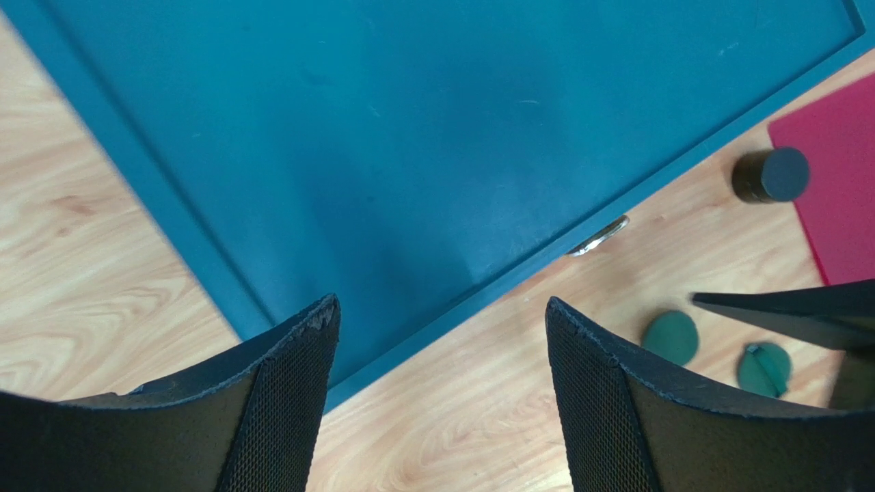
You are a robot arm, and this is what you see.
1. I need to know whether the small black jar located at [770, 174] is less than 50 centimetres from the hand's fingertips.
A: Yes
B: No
A
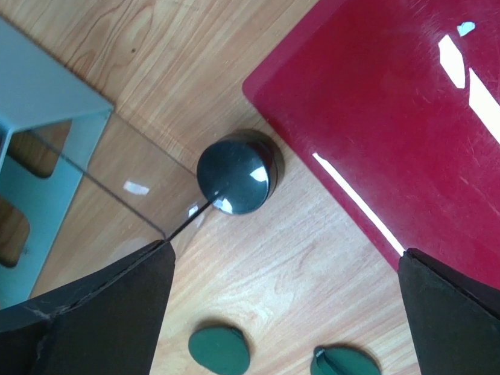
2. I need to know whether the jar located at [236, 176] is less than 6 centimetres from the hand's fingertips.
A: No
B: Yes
A
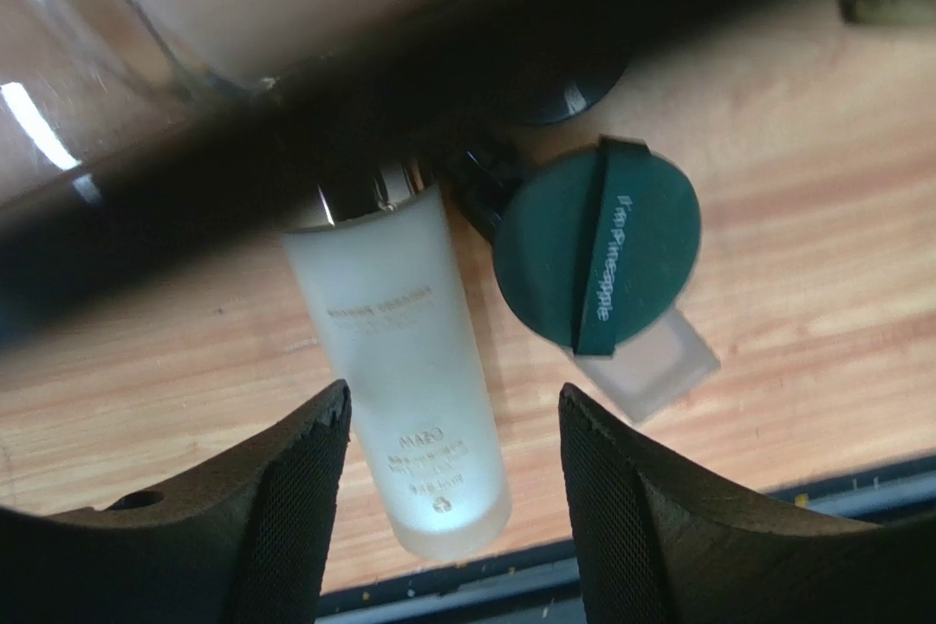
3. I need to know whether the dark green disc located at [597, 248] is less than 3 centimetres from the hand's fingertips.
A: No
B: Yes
A
